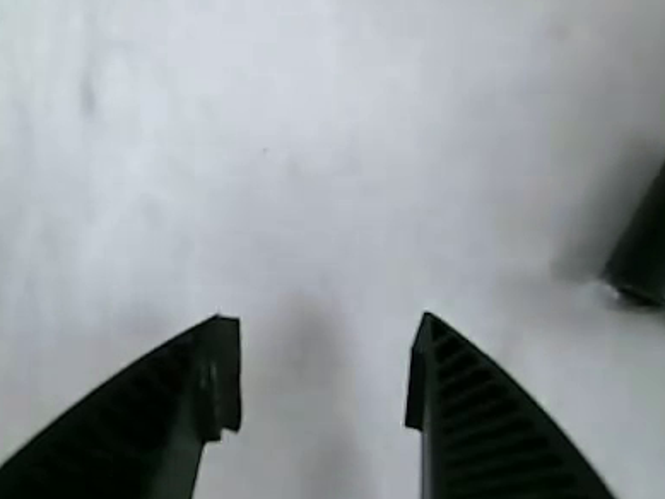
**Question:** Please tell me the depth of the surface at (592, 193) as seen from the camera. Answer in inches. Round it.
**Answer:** 6 inches.

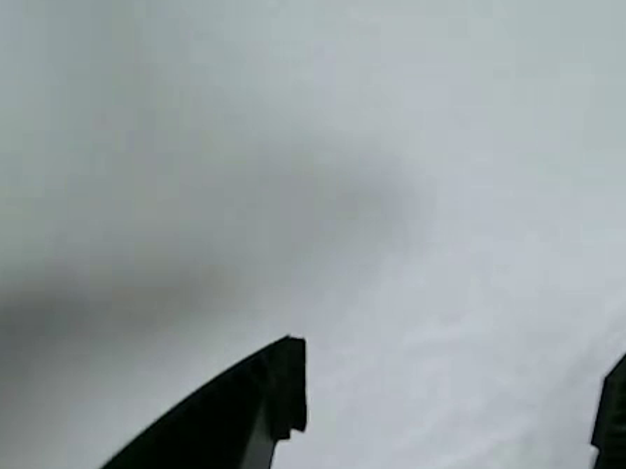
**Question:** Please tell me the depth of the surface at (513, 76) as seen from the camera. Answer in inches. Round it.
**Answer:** 9 inches.

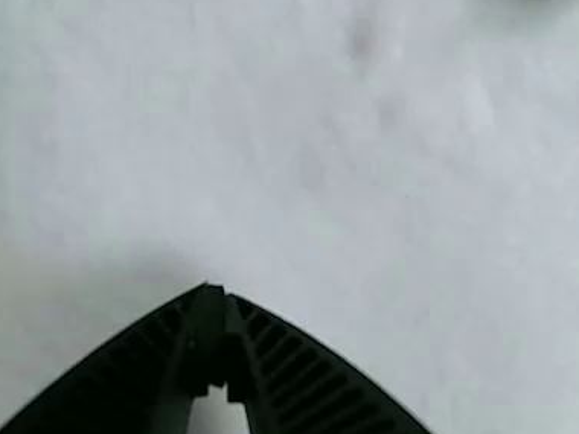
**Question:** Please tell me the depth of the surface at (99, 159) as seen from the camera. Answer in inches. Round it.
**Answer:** 6 inches.

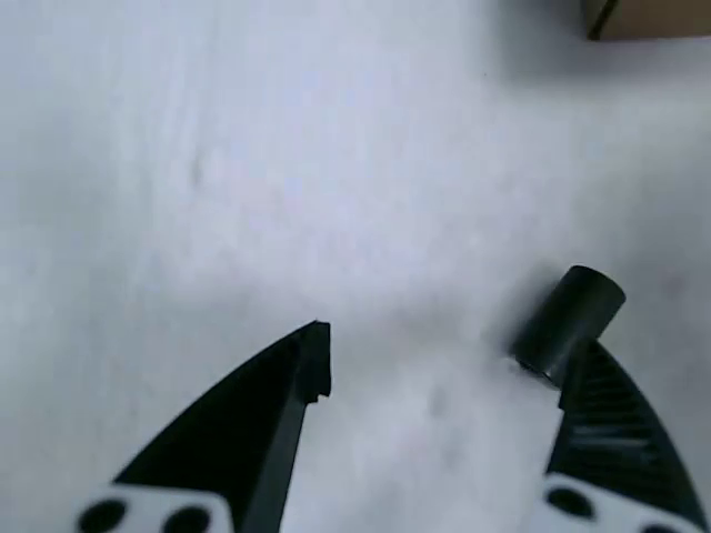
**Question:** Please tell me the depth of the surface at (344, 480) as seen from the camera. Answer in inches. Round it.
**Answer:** 6 inches.

